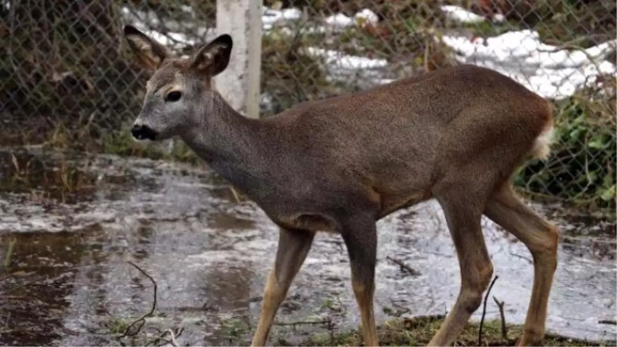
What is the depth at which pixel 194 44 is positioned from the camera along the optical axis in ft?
64.7

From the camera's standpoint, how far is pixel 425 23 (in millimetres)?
19234

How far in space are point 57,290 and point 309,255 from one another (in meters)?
2.04

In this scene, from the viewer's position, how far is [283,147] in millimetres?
11305

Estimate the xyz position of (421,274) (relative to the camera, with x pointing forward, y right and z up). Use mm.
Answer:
(13672, 599, -535)

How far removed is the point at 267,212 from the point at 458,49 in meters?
8.10

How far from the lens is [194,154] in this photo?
18656 mm

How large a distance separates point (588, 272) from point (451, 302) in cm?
141

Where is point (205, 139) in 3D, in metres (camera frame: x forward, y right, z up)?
(11.41, -0.46, 0.15)

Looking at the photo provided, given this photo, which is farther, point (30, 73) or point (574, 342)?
point (30, 73)

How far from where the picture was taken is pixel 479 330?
35.8ft

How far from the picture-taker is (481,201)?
36.3ft

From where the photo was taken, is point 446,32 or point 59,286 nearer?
point 59,286

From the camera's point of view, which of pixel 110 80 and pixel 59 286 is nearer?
pixel 59 286

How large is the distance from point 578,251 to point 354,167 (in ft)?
13.2

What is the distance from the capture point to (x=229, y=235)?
1496cm

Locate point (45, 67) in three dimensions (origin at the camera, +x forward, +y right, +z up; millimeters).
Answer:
(20047, -2047, 824)

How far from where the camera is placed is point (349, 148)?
439 inches

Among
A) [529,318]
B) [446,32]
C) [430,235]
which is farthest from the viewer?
[446,32]

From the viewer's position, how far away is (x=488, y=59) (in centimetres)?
1900

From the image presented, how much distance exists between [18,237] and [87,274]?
4.22 feet

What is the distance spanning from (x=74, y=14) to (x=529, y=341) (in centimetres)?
934

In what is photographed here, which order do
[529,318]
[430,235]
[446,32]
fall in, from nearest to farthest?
[529,318], [430,235], [446,32]
